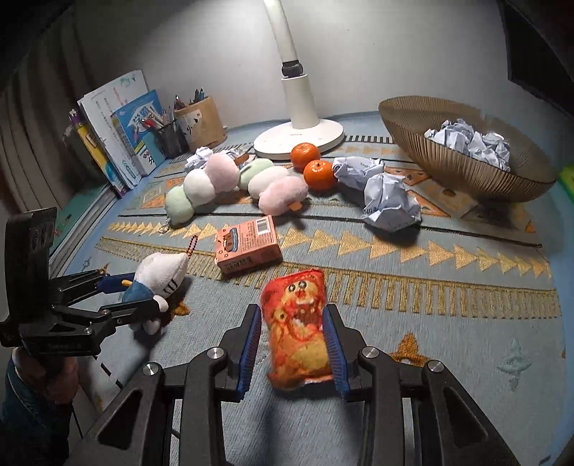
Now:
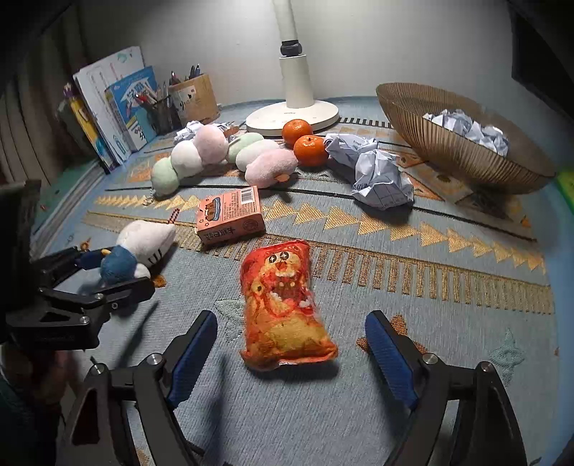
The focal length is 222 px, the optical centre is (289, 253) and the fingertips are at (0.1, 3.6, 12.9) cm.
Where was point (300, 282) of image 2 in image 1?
[319, 308]
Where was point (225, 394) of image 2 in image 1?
[253, 414]
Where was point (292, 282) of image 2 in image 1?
[312, 308]
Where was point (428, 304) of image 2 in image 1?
[437, 320]
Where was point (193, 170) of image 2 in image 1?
[206, 198]
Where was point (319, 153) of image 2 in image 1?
[328, 178]
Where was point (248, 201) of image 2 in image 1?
[264, 232]
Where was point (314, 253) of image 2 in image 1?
[329, 279]
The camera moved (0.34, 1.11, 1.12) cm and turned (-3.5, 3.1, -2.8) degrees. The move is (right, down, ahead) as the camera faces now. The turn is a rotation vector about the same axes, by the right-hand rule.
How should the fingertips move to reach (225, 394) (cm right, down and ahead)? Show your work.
Match in image 1: (253, 414)
Lens distortion: too large to triangulate
Estimated depth ≈ 11.1 cm
Right of the camera ≈ -3.9 cm
Down from the camera ≈ 8.6 cm
From the fingertips = (right, down, depth) - fingertips = (-3.9, 8.6, 11.1) - (0.1, 3.6, 12.9) = (-4.0, 5.0, -1.8) cm
Is that point where the fingertips would close? no
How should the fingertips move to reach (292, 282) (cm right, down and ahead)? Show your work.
Match in image 1: (312, 308)
Lens distortion: too large to triangulate
Estimated depth ≈ 12.4 cm
Right of the camera = (x - centre x) * depth / focal length = (292 - 289) * 12.4 / 222 = 0.2 cm
Down from the camera = (y - centre y) * depth / focal length = (282 - 253) * 12.4 / 222 = 1.6 cm
From the fingertips = (right, down, depth) - fingertips = (0.2, 1.6, 12.4) - (0.1, 3.6, 12.9) = (0.1, -2.0, -0.5) cm
Is that point where the fingertips would close? no
